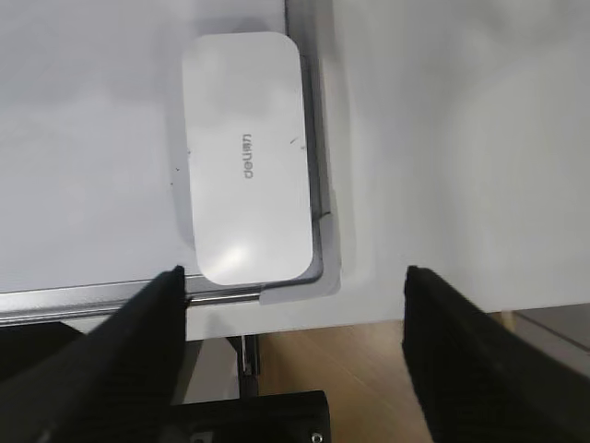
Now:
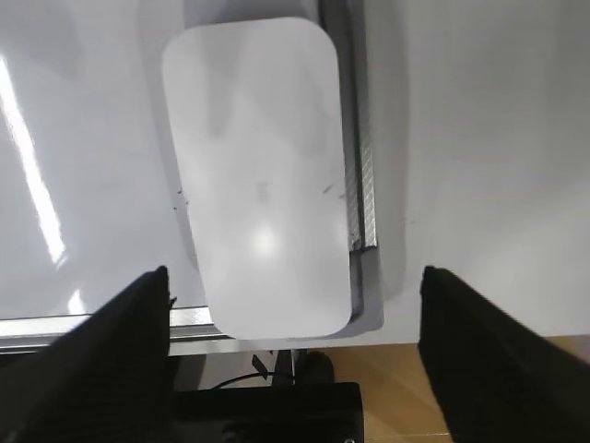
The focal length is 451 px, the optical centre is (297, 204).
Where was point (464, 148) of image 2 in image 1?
[391, 144]
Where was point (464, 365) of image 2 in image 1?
on the gripper
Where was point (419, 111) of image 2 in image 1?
[357, 116]
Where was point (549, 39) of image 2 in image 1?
[438, 70]
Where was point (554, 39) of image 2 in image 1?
[441, 70]
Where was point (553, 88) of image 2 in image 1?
[446, 102]
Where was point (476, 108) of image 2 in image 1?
[396, 115]
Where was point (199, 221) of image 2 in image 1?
[196, 166]
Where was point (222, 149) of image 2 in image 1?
[218, 111]
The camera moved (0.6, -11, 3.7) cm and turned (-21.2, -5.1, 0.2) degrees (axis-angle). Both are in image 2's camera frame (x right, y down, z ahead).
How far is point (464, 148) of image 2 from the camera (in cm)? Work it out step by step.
Same point in image 1: (391, 144)
Lens distortion: small
With the camera's turn undone = (391, 144) rotated by (21.2, 5.1, -0.2) degrees = (449, -48)
Parallax in y = -48 - 148 = -196 px
Pixels from centre = -48 - 204 = -252 px
Depth = (focal length * move down - pixels from centre * move ahead) / parallax = (451 * (-11) - (-252) * 3.7) / (-196) = (-4961 - (-932.4)) / (-196) = -4028.6 / (-196) = 20.6 cm
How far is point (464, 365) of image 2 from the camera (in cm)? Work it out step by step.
Same point in image 1: it moves with the camera, so can't triangulate
Depth by eye ~ 9.4 cm
